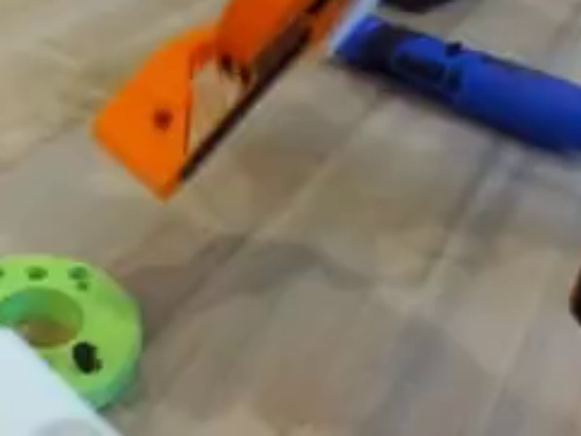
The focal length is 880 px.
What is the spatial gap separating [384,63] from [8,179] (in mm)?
311

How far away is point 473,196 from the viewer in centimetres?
57.0

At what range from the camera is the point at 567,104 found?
24.67 inches

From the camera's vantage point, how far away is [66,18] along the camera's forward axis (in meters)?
0.66

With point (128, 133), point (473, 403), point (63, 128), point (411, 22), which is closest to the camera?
point (128, 133)

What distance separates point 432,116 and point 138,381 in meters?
0.35

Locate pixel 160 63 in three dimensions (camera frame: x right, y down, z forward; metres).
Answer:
(-0.050, -0.059, 0.334)

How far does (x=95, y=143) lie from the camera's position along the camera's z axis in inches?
20.51

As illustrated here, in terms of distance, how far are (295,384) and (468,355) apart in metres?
0.10

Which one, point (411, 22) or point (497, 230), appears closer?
point (497, 230)

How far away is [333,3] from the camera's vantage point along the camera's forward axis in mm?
358

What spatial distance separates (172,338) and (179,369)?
1.9cm

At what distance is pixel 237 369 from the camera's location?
1.303 feet

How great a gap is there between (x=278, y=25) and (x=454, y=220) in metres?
0.25

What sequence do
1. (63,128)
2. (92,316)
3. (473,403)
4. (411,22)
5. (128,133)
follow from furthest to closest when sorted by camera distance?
1. (411,22)
2. (63,128)
3. (473,403)
4. (92,316)
5. (128,133)

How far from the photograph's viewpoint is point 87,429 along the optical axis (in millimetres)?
113

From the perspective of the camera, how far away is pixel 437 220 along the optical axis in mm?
539

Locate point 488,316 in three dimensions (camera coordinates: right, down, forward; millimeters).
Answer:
(101, 51, 473)

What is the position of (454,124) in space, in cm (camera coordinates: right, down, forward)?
(11.5, -6.7, 64.8)

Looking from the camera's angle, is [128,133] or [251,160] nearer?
[128,133]

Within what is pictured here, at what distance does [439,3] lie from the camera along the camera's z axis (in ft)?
2.78

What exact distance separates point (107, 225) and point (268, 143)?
0.475 ft

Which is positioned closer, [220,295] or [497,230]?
[220,295]
